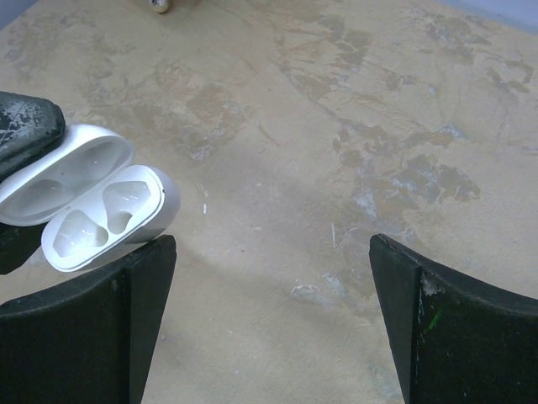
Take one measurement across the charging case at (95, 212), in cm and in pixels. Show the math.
Physical span ~ 3.9 cm
Edges: (47, 154), (128, 251)
Apparent span = sqrt((128 - 47)**2 + (251 - 154)**2) = 126 px
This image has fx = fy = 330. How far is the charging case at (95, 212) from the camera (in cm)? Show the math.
Distance = focal length * physical span / apparent span = 330 * 3.9 / 126 = 10.2 cm
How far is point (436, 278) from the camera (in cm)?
9.3
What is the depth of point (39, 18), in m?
0.444
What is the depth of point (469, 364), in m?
0.074
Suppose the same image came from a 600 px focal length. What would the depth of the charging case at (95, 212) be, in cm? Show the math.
Distance = focal length * physical span / apparent span = 600 * 3.9 / 126 = 18.6 cm
